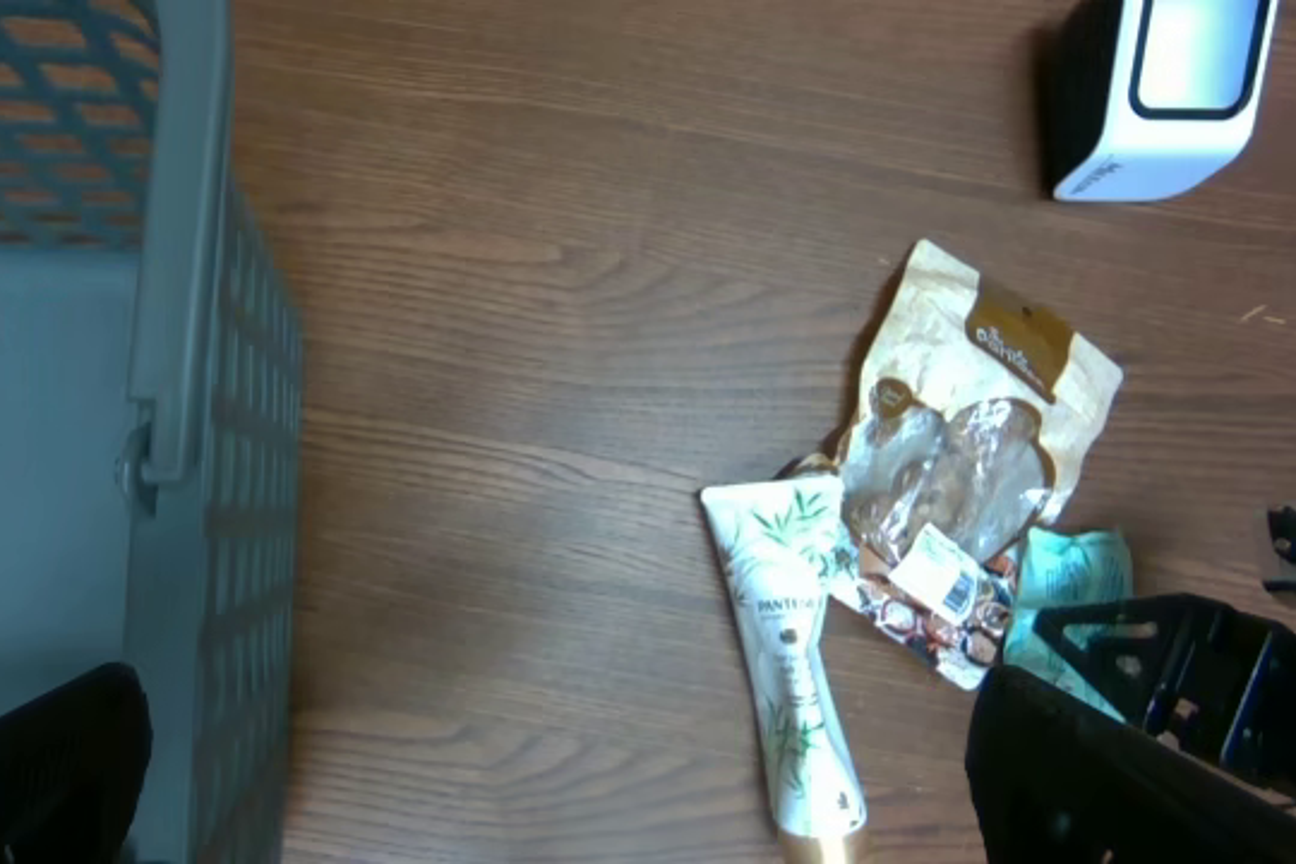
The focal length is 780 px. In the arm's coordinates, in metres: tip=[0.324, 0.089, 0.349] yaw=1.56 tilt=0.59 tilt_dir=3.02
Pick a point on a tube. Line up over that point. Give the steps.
Tube: pixel (786, 543)
Spot straight below the gripper: (498, 570)
Gap right in the picture ≈ 0.160 m
Gap up in the picture ≈ 0.018 m
Picture right, in the arm's axes = (cos(yaw), sin(yaw)) = (cos(1.56), sin(1.56)) = (0.011, 1.000)
Picture up, in the arm's axes = (-sin(yaw), cos(yaw)) = (-1.000, 0.011)
Move = gap right × picture right + gap up × picture up = 0.160 × (0.011, 1.000) + 0.018 × (-1.000, 0.011) = (-0.016, 0.160) m
New position = tip + move = (0.324, 0.089) + (-0.016, 0.160) = (0.308, 0.249) m
Distance to move = √((-0.016)² + 0.160²) = 0.161 m
Lined up before the move (within 0.02 m)? 0.161 ≥ 0.02, so no
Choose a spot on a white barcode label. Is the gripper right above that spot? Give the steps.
White barcode label: pixel (934, 574)
Spot straight below the gripper: (498, 570)
Gap right in the picture ≈ 0.247 m
Gap up in the picture ≈ 0.001 m
Picture right, in the arm's axes = (cos(yaw), sin(yaw)) = (cos(1.56), sin(1.56)) = (0.011, 1.000)
Picture up, in the arm's axes = (-sin(yaw), cos(yaw)) = (-1.000, 0.011)
Move = gap right × picture right + gap up × picture up = 0.247 × (0.011, 1.000) + 0.001 × (-1.000, 0.011) = (0.002, 0.247) m
New position = tip + move = (0.324, 0.089) + (0.002, 0.247) = (0.326, 0.336) m
Distance to move = √(0.002² + 0.247²) = 0.247 m
Lined up (within 0.02 m)? 0.247 ≥ 0.02, so no
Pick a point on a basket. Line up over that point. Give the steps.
Basket: pixel (39, 344)
Spot straight below the gripper: (498, 570)
Gap right in the picture ≈ -0.252 m
Gap up in the picture ≈ 0.120 m
Picture right, in the arm's axes = (cos(yaw), sin(yaw)) = (cos(1.56), sin(1.56)) = (0.011, 1.000)
Picture up, in the arm's axes = (-sin(yaw), cos(yaw)) = (-1.000, 0.011)
Move = gap right × picture right + gap up × picture up = -0.252 × (0.011, 1.000) + 0.120 × (-1.000, 0.011) = (-0.123, -0.251) m
New position = tip + move = (0.324, 0.089) + (-0.123, -0.251) = (0.201, -0.162) m
Distance to move = √((-0.123)² + (-0.251)²) = 0.280 m
Lined up before the move (within 0.02 m)? 0.280 ≥ 0.02, so no
